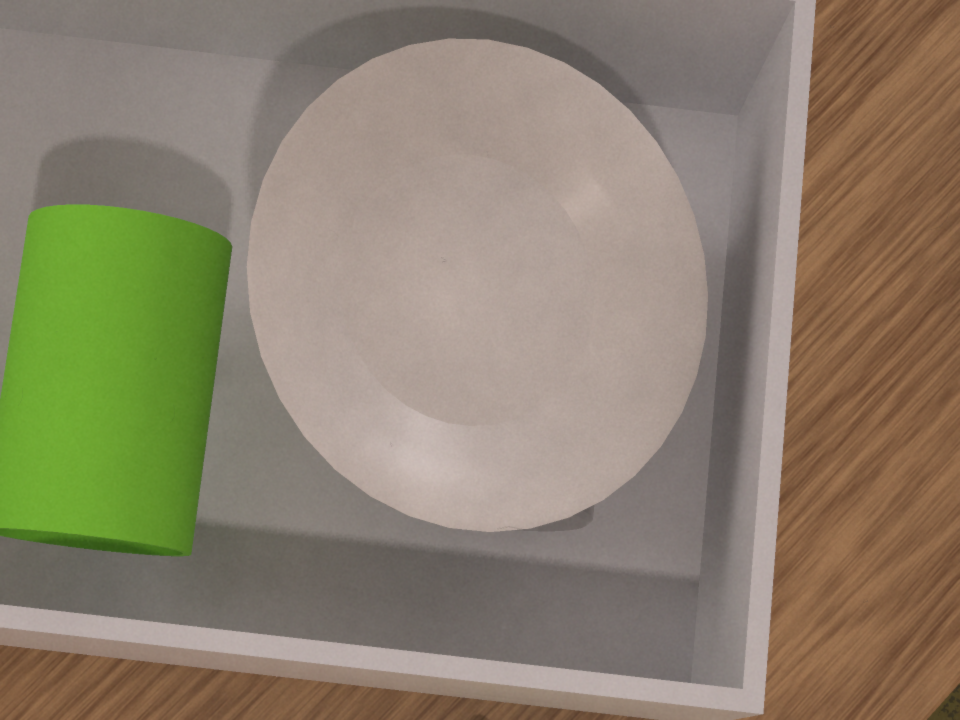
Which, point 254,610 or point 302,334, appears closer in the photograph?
point 302,334

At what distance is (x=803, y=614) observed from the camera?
2.401 feet

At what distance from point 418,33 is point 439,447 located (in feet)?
0.611

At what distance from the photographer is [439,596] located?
72.5 cm

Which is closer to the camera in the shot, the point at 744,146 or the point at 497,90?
the point at 497,90

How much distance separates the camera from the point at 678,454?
2.432 ft

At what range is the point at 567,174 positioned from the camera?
26.06 inches

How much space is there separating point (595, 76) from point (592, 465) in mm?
187

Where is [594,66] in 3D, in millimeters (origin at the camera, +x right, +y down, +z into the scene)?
(46, -118, 740)

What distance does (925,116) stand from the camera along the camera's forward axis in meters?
0.781

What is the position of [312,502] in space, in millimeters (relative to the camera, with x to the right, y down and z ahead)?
(-67, 57, 731)

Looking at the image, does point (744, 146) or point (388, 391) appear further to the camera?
point (744, 146)

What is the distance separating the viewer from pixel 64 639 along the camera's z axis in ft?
2.063

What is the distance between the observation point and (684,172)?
76.8cm

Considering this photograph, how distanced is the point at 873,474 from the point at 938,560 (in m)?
0.043

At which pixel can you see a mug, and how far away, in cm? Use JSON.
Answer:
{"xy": [110, 379], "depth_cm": 62.7}

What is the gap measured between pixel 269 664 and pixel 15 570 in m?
0.137

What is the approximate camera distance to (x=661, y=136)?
771 millimetres
